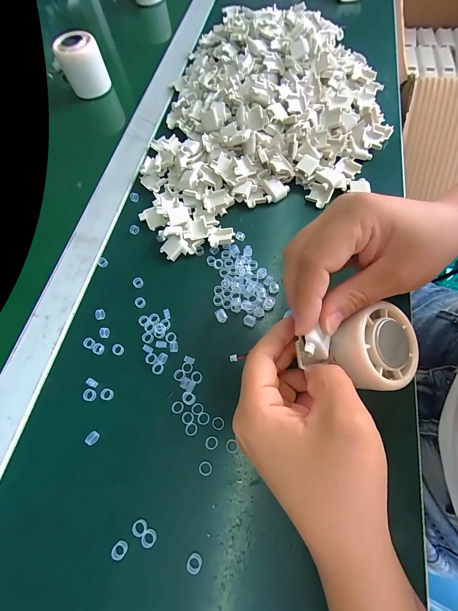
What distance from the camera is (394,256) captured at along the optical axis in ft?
0.499

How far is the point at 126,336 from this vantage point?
0.246 metres

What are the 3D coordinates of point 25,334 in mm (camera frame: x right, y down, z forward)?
(-185, 27, 252)

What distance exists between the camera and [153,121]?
1.197 feet

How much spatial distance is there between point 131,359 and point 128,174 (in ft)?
0.743

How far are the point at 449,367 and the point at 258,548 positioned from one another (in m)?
0.225

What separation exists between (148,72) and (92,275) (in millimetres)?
1038

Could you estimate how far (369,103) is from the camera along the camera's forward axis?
0.343 meters

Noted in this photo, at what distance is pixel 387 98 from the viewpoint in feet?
1.165

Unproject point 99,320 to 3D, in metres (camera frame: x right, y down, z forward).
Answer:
(-0.118, 0.014, 0.253)

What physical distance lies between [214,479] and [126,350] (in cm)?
12.4

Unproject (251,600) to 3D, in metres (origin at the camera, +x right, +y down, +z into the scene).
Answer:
(0.014, 0.182, 0.171)

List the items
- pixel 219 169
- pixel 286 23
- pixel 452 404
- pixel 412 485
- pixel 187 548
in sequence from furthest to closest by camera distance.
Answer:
1. pixel 286 23
2. pixel 219 169
3. pixel 452 404
4. pixel 412 485
5. pixel 187 548

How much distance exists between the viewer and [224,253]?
0.275 meters

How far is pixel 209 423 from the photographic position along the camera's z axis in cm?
21.3

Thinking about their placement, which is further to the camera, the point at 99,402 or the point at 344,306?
the point at 99,402

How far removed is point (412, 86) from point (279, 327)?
1.442 feet

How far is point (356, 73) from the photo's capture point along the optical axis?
1.192 feet

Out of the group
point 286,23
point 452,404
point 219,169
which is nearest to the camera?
point 452,404

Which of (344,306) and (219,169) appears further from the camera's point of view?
(219,169)

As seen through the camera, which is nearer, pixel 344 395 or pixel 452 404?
pixel 344 395

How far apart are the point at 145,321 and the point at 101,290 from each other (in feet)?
0.191

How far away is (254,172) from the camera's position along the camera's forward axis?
299mm
